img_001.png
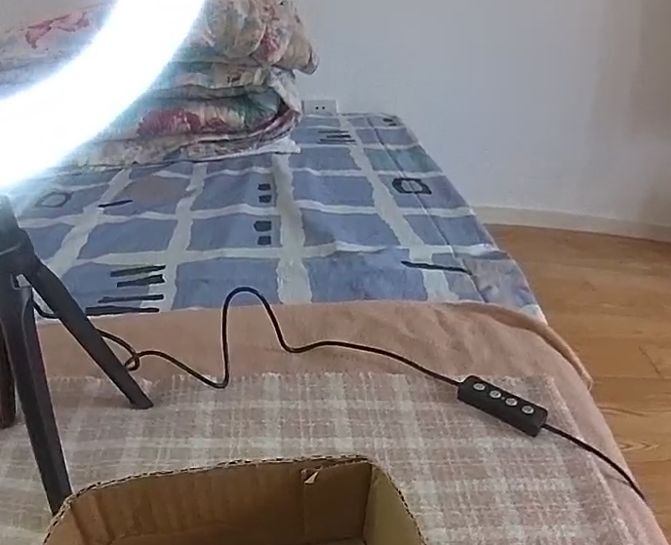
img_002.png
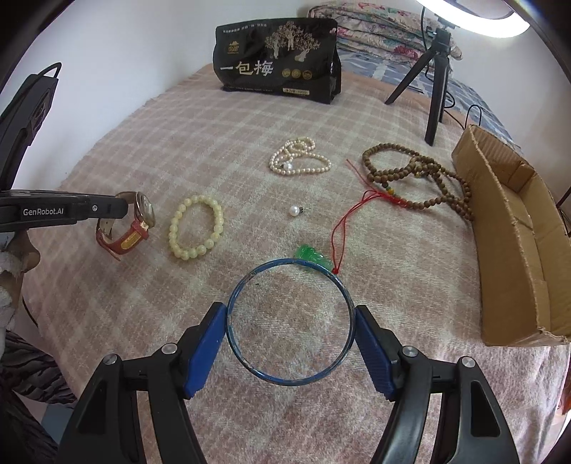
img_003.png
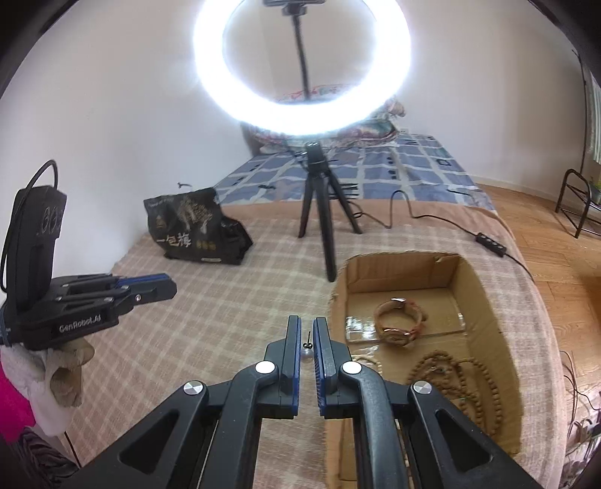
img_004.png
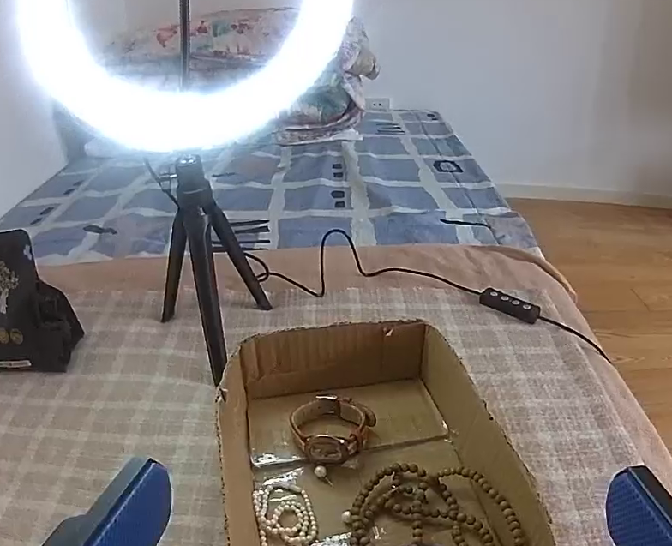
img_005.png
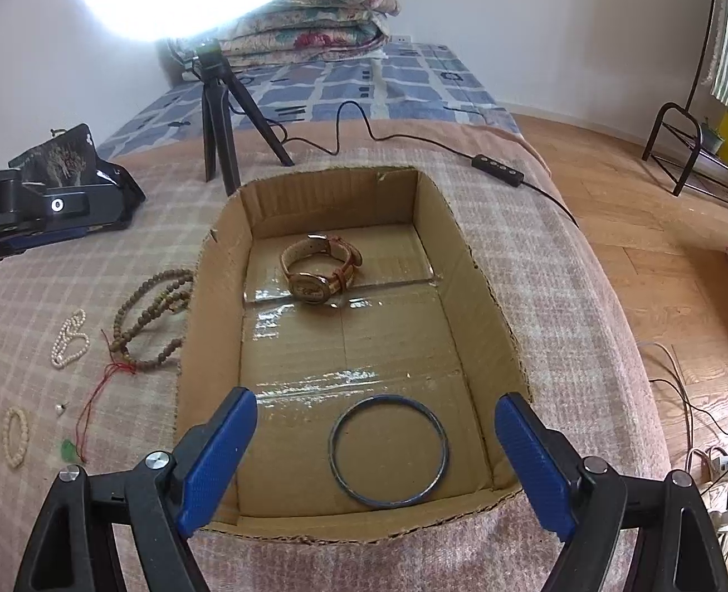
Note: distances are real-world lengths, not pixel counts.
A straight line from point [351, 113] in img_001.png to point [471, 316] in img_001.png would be 1.06 metres long.
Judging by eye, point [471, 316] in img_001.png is 0.56 metres from the camera.
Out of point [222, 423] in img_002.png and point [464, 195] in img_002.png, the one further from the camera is point [464, 195] in img_002.png.
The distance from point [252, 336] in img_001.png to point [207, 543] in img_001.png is 0.24 metres.
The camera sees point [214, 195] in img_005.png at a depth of 0.38 metres.
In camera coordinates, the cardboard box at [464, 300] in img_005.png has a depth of 0.22 metres.
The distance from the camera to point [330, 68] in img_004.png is 1.13 metres.
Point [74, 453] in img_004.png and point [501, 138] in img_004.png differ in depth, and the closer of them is point [74, 453] in img_004.png.
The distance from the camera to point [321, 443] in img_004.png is 0.36 metres.
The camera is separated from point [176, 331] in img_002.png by 0.14 metres.
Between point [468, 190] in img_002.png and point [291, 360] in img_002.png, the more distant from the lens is point [468, 190] in img_002.png.
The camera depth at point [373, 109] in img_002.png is 0.29 metres.
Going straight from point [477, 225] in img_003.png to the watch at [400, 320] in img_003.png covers 0.32 metres.
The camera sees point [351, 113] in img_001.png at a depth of 1.51 metres.
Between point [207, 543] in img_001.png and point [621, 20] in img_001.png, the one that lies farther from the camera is point [621, 20] in img_001.png.
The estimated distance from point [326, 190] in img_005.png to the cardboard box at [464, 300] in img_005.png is 0.15 metres.
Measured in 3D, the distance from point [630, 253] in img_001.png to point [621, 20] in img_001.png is 0.68 metres.
